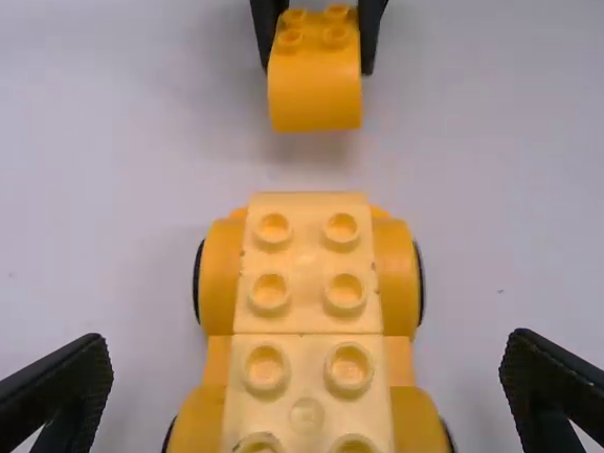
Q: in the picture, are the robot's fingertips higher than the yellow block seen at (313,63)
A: No.
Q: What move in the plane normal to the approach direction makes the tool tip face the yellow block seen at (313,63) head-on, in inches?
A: 0.1 in to the right / 2.2 in up.
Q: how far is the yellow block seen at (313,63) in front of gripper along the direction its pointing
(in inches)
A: ~2.9 in.
